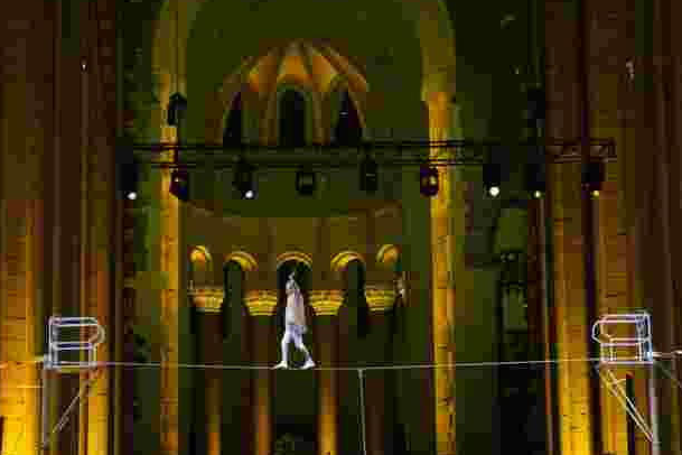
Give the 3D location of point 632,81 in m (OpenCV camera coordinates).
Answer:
(4.68, -2.34, 22.78)

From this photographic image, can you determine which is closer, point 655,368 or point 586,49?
point 655,368

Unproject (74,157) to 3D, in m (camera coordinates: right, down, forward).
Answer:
(-4.42, -1.16, 23.27)

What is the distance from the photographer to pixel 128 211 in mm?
29898

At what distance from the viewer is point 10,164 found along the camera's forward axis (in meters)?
20.2

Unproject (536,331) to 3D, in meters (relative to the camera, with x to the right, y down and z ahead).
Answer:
(3.98, 2.11, 28.58)

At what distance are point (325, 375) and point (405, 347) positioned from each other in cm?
211

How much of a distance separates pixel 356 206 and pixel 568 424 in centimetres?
1165

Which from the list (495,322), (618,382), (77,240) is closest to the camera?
(618,382)

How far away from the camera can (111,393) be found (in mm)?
27068

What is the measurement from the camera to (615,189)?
24.7 metres

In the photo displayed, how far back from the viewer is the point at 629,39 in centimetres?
2349

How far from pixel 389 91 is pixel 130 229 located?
29.3 ft

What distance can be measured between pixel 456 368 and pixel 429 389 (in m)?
1.74

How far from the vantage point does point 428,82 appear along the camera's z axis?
32.1 metres

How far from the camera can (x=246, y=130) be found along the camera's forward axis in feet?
123

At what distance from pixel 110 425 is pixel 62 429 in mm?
6344

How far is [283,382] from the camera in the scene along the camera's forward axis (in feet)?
121

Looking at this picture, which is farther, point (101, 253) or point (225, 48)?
point (225, 48)

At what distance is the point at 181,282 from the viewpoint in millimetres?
31737

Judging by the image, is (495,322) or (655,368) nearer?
(655,368)

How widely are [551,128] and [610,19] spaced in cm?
334

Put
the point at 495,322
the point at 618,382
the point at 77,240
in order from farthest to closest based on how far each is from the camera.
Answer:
1. the point at 495,322
2. the point at 77,240
3. the point at 618,382
